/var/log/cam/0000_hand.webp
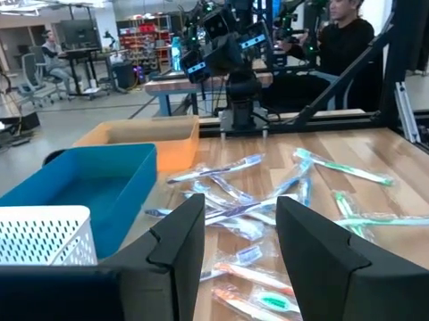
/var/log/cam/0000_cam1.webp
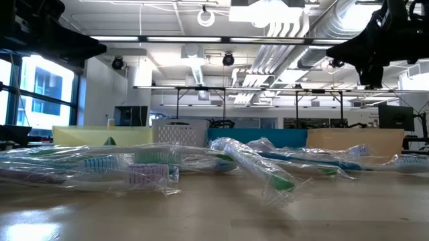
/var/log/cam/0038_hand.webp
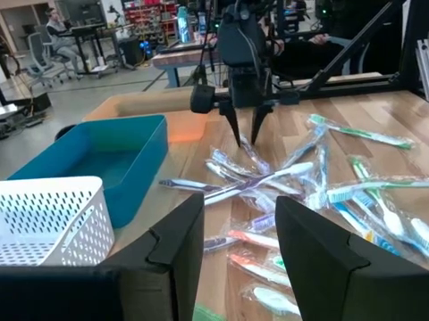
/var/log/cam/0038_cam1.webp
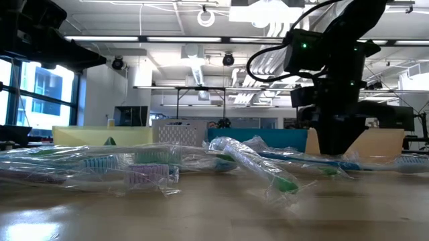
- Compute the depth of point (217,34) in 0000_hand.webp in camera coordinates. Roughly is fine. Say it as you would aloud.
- Fifty-seven centimetres.
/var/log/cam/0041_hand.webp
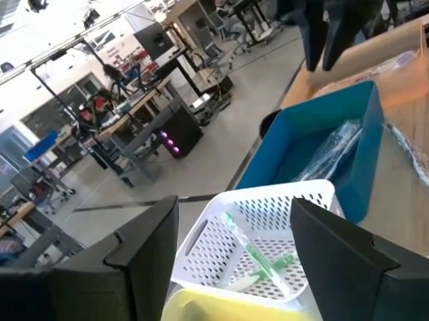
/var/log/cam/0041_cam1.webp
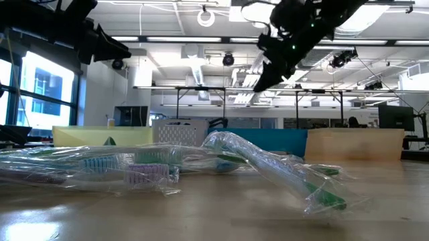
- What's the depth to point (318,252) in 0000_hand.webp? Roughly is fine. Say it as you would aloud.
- Seven centimetres.
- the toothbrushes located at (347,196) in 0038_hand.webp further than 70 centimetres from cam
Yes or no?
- No.
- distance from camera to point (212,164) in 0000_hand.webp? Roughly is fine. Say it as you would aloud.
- Sixty-two centimetres.
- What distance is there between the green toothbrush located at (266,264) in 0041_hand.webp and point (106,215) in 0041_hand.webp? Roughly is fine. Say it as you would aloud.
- Three hundred sixty-five centimetres.
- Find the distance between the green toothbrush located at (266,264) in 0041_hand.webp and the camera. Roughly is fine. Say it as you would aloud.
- Thirty-seven centimetres.
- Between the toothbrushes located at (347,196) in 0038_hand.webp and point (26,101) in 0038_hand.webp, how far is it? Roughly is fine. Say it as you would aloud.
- Four hundred thirty-one centimetres.
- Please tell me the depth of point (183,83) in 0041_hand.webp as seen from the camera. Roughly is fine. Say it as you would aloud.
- Four hundred eighty-four centimetres.
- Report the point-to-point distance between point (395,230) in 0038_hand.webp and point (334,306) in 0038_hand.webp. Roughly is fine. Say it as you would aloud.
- Twenty-eight centimetres.
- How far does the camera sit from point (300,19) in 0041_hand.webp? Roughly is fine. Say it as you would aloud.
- Thirty-seven centimetres.
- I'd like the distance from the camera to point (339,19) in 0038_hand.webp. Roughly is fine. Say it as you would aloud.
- One hundred seventy-four centimetres.
